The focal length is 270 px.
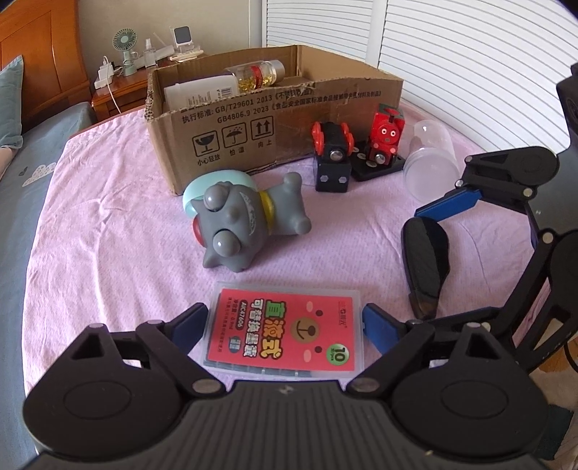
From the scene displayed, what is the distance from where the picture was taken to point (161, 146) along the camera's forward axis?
0.177 m

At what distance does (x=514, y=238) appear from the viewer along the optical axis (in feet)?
0.641

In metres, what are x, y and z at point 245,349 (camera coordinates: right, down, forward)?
(-0.020, 0.055, 0.130)

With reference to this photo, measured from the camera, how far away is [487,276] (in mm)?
169

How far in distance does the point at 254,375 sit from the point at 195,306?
4.7cm

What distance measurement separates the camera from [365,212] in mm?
211

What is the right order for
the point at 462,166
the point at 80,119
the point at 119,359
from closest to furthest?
the point at 119,359 → the point at 462,166 → the point at 80,119

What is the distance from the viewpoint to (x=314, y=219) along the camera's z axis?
0.205 metres

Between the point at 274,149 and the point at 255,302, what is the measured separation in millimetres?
142

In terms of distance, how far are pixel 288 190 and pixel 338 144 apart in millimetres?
68

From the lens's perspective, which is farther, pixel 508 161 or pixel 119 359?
pixel 508 161

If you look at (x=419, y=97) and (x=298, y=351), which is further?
(x=419, y=97)

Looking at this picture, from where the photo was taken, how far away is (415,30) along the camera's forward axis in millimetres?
426

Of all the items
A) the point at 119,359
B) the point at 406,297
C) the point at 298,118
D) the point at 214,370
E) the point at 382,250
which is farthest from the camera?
the point at 298,118

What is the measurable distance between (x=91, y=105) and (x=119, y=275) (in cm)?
83.0

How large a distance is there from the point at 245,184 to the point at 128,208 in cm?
11.3

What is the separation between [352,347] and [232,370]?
64 mm

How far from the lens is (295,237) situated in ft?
0.634

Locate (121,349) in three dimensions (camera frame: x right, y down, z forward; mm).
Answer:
(-59, 38, 78)

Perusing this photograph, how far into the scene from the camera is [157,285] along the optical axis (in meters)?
0.166

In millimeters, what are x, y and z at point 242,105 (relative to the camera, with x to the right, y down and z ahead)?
(-33, -105, 184)

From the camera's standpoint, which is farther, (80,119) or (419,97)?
(80,119)

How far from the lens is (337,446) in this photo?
0.040 m
